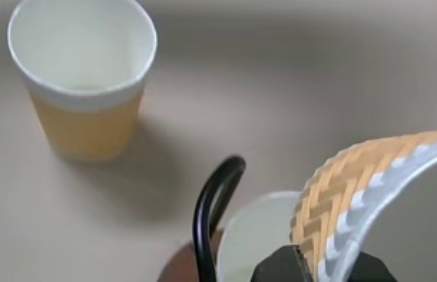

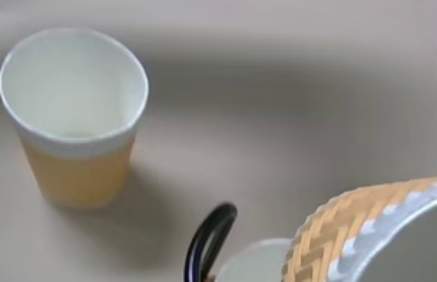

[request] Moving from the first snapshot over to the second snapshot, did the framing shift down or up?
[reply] up
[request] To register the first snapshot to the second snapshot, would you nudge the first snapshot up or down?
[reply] down
